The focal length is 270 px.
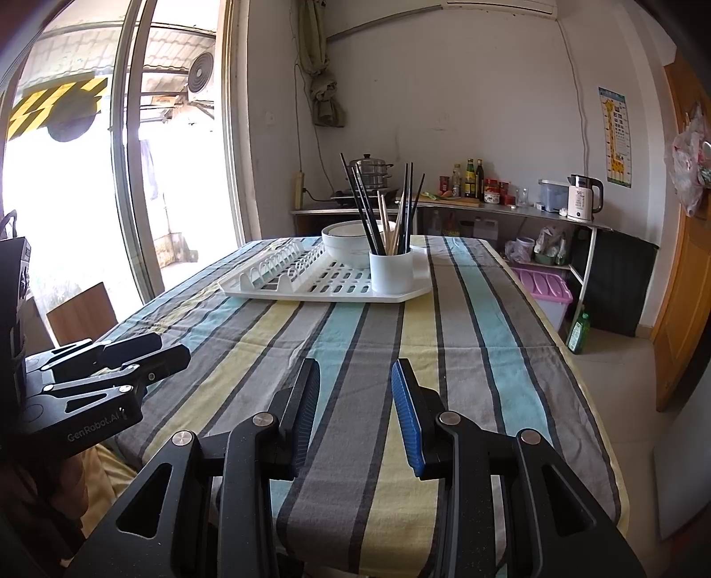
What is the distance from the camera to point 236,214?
136.8 cm

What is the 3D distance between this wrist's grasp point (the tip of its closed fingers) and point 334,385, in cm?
14.3

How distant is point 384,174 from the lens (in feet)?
4.90

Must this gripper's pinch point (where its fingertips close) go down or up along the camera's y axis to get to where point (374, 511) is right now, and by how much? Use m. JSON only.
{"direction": "down", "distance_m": 0.105}

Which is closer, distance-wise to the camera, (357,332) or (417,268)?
(357,332)

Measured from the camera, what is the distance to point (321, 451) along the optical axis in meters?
0.19

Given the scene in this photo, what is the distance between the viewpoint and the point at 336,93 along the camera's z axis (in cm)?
156.8

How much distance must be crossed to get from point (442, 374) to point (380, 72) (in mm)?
2000

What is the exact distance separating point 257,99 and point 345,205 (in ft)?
2.68

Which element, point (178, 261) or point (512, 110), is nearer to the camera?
point (512, 110)

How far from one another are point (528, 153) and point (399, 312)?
1.64 m

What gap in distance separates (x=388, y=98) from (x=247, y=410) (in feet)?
6.41

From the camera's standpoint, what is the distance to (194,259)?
9.703ft

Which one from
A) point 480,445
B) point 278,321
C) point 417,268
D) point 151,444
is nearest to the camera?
point 480,445

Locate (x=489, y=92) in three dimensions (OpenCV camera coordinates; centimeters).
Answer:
(86.4, -130.4, 120.7)

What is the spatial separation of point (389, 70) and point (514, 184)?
1134mm

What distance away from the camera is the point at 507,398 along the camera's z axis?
21.9 cm

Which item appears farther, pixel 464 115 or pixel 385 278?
pixel 464 115

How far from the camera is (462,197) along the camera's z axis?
141.3 cm

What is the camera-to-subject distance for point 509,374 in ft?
0.81

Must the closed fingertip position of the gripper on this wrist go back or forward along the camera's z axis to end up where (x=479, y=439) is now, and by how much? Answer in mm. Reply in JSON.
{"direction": "back", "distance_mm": 65}

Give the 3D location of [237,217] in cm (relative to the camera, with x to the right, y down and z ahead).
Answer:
(-63.6, -44.7, 137.0)

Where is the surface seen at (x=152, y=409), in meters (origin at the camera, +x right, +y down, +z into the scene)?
(-0.216, 0.120, 0.218)

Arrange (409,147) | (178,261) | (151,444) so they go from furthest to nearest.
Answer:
(178,261) > (409,147) > (151,444)

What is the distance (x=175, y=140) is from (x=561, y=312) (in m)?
3.87

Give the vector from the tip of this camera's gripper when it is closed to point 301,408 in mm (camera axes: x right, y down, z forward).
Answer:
(-19, 1, -43)

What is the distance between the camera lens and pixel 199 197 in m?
2.53
